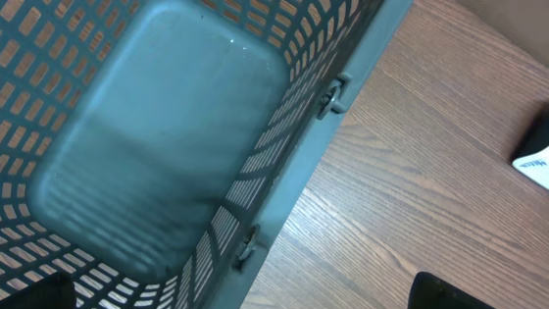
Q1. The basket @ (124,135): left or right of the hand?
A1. Easy: left.

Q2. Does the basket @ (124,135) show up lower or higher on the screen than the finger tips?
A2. The basket @ (124,135) is higher in the camera image.

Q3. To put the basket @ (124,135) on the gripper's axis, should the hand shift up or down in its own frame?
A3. The gripper should go down.

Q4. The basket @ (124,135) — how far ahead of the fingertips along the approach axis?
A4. Around 13.6 in to go.

